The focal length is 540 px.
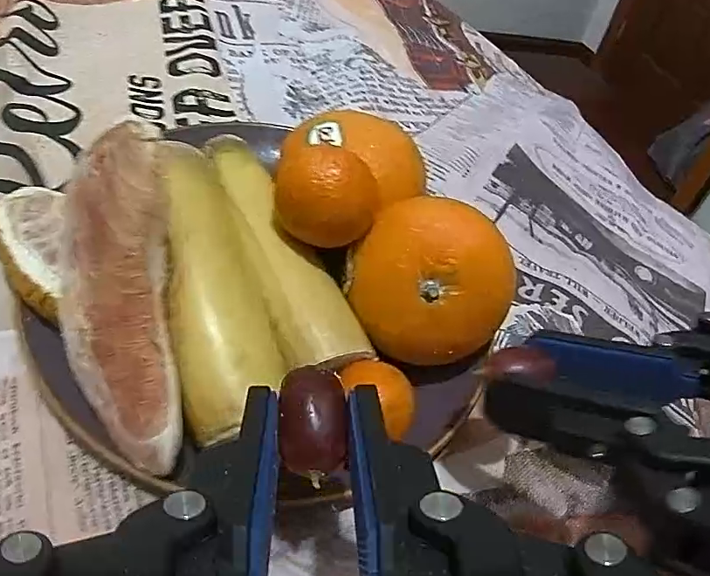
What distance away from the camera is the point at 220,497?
82 mm

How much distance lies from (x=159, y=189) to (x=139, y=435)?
0.07 m

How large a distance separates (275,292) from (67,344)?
7.1cm

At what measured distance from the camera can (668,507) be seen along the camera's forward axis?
91 mm

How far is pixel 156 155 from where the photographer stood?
131 mm

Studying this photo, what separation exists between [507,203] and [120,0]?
35.4 cm

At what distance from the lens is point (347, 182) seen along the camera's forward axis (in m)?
0.18

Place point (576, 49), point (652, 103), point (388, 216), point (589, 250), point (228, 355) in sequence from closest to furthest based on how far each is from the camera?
point (228, 355) < point (388, 216) < point (589, 250) < point (652, 103) < point (576, 49)

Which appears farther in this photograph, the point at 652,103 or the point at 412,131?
the point at 652,103

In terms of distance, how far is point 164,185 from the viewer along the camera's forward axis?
135 mm

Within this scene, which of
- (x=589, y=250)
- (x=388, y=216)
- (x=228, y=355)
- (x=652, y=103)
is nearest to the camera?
(x=228, y=355)

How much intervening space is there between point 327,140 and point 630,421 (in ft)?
0.50

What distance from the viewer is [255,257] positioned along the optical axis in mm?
186

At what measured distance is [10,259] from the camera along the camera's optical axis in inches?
6.39

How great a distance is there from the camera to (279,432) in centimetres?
12.0

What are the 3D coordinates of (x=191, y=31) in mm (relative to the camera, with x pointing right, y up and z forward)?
(-124, 198, 369)

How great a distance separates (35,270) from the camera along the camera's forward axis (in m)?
0.16

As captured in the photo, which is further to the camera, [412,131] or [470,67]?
[470,67]

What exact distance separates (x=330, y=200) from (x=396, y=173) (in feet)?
0.15

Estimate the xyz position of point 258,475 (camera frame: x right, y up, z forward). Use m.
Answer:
(-0.016, -0.033, 0.088)

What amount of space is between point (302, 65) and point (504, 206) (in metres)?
0.20

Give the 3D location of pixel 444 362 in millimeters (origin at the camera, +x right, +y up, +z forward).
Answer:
(33, -28, 196)

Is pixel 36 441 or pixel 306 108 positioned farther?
pixel 306 108
